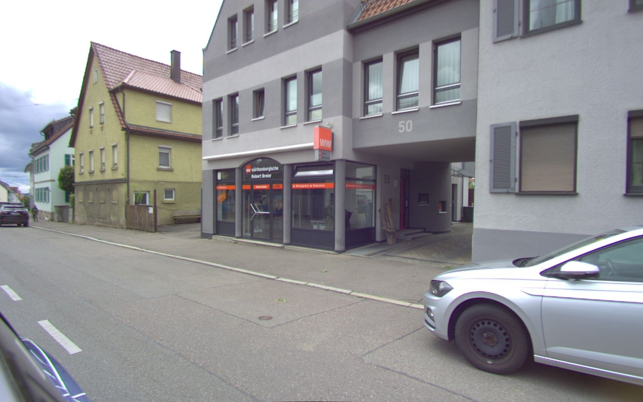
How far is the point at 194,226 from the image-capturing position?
2108cm

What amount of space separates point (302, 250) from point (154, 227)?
34.4ft

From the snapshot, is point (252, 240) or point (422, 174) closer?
point (252, 240)

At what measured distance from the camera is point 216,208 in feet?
46.6

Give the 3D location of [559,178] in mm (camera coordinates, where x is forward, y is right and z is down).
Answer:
(6449, 4681, -397)

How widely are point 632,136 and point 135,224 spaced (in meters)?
20.5

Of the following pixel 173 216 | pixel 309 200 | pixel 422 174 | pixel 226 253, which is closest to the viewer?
pixel 226 253

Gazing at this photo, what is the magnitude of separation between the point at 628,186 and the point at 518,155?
5.79 feet

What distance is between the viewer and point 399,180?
1262 centimetres

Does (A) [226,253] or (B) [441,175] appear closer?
(A) [226,253]

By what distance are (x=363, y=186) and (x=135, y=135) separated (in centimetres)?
1601

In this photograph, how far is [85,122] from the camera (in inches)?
958

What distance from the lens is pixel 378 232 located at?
38.2 ft

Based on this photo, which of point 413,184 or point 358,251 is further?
point 413,184

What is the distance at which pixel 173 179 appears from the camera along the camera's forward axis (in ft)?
72.5

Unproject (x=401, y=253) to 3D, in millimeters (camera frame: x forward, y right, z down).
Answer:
(9913, 2525, 1536)

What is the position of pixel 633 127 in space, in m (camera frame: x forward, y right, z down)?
(5.78, 5.48, -1.22)

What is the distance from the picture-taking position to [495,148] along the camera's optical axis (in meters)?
7.00

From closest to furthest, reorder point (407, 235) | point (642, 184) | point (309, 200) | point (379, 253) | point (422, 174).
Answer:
point (642, 184) → point (379, 253) → point (407, 235) → point (422, 174) → point (309, 200)

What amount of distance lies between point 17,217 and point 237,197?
22.1 m

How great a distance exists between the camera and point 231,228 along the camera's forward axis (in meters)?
13.5

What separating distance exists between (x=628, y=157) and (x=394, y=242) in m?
6.61

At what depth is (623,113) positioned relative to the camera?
5811 millimetres
